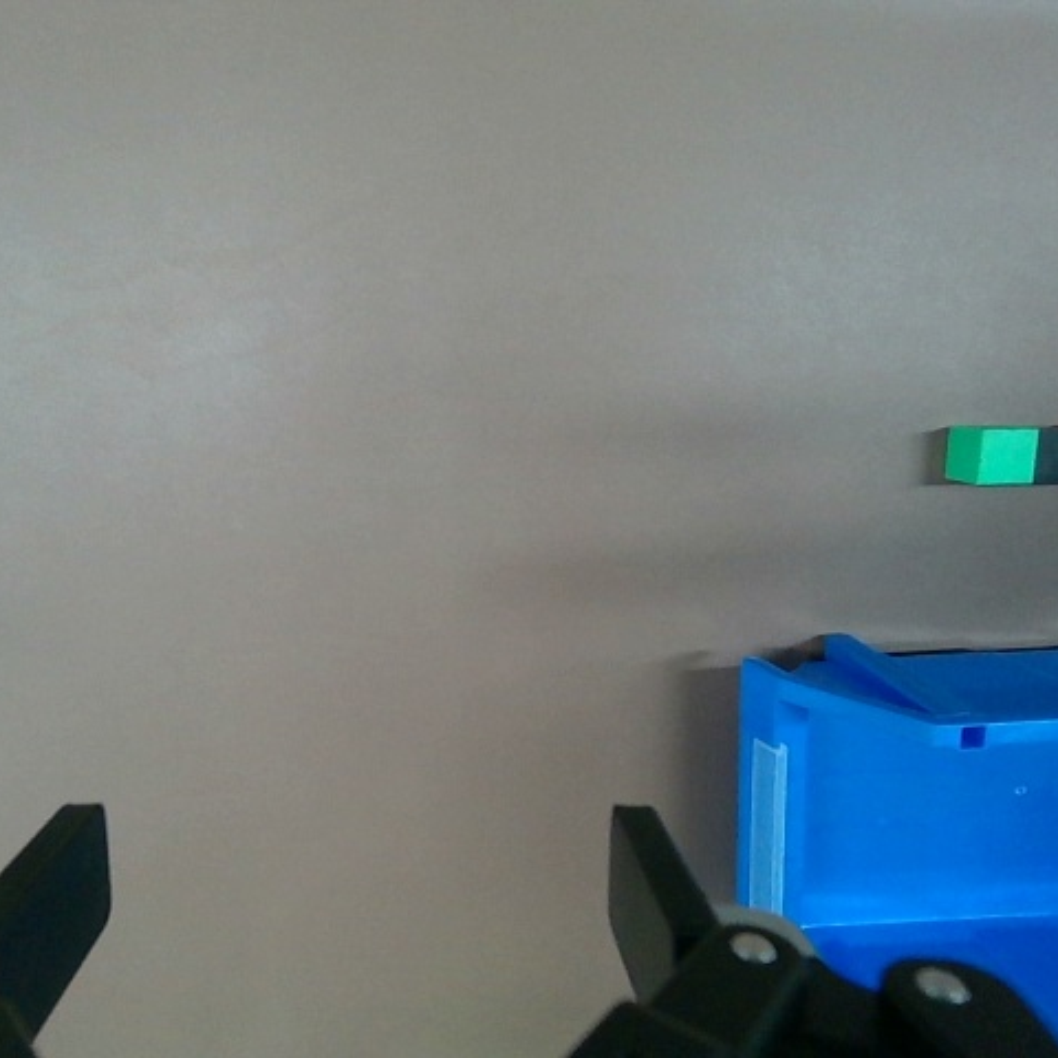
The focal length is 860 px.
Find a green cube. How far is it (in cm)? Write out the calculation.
Location: (984, 452)
Opposite edges: (991, 428), (991, 483)
Apparent size = 483 - 428 = 55 px
Actual size ≈ 3.4 cm
Depth = focal length · actual size / apparent size = 860 · 3.4 / 55 = 53.2 cm
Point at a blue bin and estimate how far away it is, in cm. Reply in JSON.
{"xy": [929, 792], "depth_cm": 59.6}
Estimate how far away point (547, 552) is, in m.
0.57
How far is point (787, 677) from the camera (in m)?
0.51
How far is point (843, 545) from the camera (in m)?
0.57
